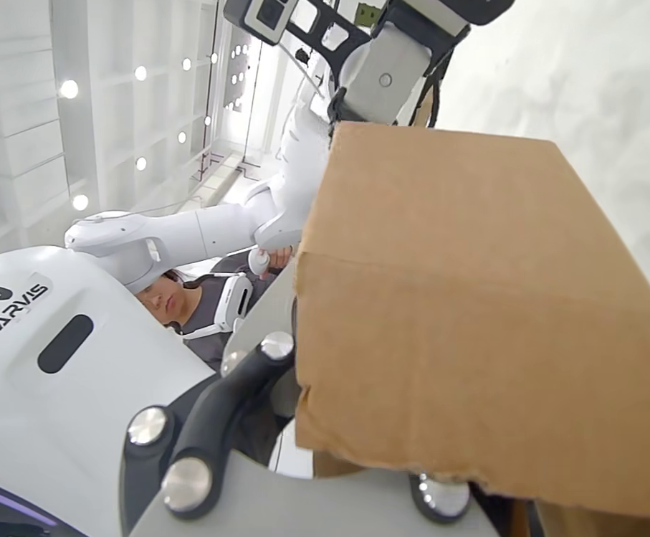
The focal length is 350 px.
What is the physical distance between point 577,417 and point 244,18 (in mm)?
260

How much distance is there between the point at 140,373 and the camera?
1.247 feet

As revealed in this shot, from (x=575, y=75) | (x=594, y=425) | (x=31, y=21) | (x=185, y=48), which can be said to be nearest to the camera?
(x=594, y=425)

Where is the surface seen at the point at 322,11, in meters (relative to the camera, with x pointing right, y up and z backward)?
(-0.003, 0.204, -0.253)

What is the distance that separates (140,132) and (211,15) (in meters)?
2.762

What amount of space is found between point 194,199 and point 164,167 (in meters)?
0.773

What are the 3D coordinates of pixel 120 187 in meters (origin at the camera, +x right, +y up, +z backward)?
(-3.284, 1.302, -5.382)

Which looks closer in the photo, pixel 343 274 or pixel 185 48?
pixel 343 274

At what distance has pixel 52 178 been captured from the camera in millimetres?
4349

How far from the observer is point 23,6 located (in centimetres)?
349.9

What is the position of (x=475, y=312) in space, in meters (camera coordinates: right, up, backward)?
(0.032, -0.009, -0.072)

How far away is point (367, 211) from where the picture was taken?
9.0 cm

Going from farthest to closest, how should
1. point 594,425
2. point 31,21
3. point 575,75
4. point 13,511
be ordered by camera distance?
point 31,21 → point 13,511 → point 575,75 → point 594,425

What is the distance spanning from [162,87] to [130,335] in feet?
21.585

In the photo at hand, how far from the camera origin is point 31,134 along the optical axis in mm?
4011

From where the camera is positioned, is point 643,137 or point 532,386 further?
point 643,137

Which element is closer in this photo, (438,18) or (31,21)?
(438,18)

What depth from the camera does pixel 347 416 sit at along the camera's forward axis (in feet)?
0.209

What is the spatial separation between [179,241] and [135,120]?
5.973 metres

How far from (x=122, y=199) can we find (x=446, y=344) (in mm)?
6455

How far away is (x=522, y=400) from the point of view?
64 mm

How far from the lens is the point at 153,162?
233.64 inches

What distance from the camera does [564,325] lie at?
7.1 cm
